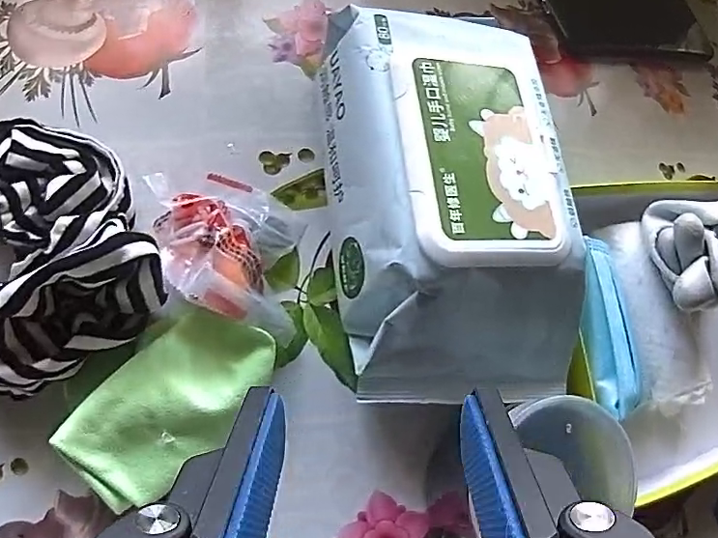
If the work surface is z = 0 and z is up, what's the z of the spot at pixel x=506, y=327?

0.045m

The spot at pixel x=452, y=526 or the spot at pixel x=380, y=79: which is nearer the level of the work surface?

the spot at pixel x=452, y=526

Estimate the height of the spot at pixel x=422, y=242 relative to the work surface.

0.065m

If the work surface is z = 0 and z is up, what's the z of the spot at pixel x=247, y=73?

0.000m

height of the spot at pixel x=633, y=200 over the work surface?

0.026m

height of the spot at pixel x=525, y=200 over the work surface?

0.068m

